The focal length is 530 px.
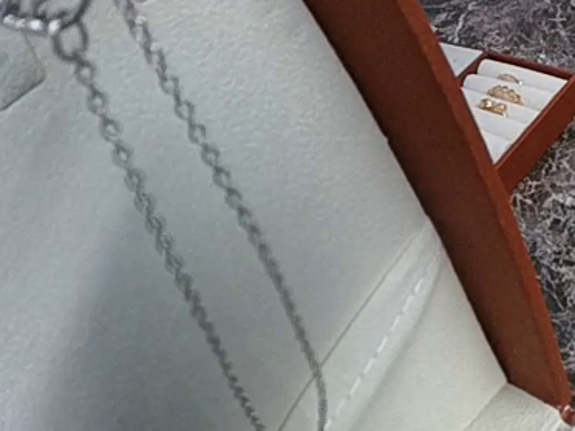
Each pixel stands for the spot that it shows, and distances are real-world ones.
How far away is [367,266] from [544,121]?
0.640 ft

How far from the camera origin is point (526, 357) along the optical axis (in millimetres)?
109

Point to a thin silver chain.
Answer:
(214, 162)

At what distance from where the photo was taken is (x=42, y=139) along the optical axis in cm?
6.7

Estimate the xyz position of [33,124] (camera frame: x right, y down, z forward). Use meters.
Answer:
(-0.034, -0.013, 0.065)

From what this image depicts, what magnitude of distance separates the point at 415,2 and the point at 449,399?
85 millimetres

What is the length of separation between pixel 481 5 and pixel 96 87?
1.279ft

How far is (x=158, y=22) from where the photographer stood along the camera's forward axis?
7.1 cm

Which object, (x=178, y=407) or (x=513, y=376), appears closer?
(x=178, y=407)

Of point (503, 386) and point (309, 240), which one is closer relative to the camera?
point (309, 240)

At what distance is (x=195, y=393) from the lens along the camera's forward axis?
85 mm

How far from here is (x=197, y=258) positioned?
3.22 inches

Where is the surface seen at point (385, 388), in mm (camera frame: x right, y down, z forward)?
(20, 35, 103)

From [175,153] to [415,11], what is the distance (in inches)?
1.62

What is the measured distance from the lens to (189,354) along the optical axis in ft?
0.275

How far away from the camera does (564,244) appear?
0.694 feet

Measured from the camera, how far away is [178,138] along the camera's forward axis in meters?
0.077

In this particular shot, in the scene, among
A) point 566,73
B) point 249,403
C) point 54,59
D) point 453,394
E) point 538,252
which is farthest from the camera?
point 566,73
